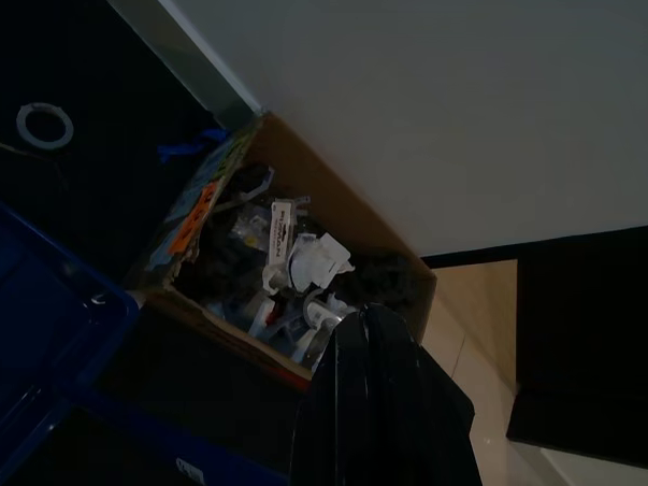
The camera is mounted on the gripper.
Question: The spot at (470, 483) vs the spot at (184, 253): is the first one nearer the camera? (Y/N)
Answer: Y.

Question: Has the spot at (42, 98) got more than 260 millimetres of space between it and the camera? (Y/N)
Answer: Y.

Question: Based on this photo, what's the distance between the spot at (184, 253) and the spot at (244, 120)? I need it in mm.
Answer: 260

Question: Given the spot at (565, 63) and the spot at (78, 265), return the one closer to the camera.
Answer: spot at (565, 63)

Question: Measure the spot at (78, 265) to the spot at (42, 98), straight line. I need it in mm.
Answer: 210

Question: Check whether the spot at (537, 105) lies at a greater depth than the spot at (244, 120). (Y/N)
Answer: N.

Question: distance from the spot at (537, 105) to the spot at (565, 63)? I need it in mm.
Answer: 50

